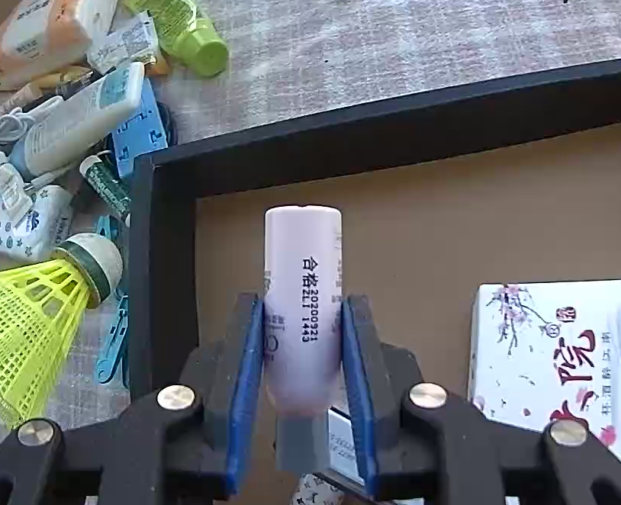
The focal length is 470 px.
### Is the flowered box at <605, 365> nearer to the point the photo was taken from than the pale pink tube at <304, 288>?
nope

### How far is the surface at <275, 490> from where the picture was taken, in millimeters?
around 219 mm

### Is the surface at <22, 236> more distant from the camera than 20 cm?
yep

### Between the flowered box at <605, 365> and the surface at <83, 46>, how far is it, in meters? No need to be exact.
around 0.39 m

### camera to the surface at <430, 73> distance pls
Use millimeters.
around 253 mm

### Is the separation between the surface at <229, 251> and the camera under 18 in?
yep

